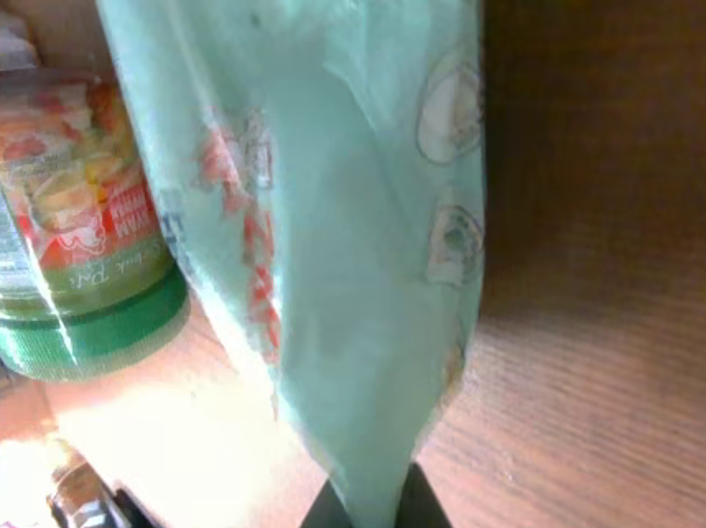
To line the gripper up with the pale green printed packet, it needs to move 0.9 cm to the left.
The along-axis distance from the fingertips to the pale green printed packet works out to 0.5 cm.
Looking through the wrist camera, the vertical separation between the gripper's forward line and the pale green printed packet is 6.5 cm up.
